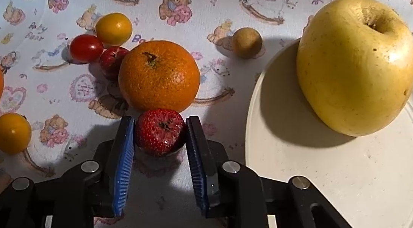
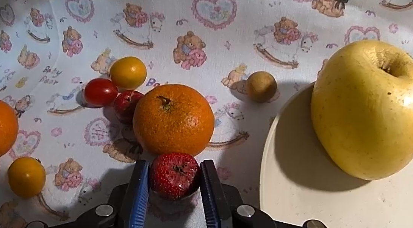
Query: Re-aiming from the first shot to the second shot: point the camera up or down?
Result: up
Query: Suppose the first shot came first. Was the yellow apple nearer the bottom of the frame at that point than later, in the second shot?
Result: no
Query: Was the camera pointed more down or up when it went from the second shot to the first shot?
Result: down
